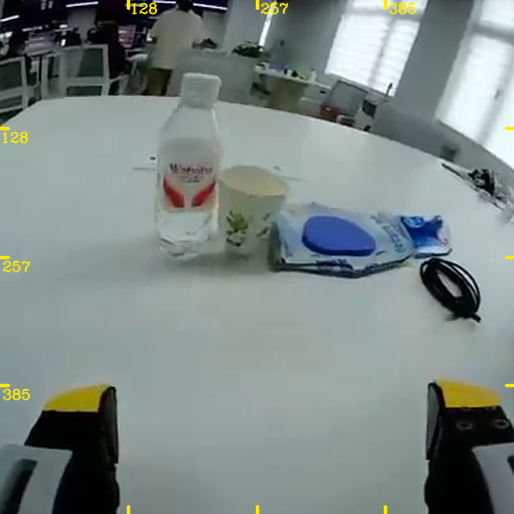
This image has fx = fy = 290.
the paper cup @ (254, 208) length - 9 centimetres
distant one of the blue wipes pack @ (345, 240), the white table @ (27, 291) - The blue wipes pack
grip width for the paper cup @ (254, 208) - 6 centimetres
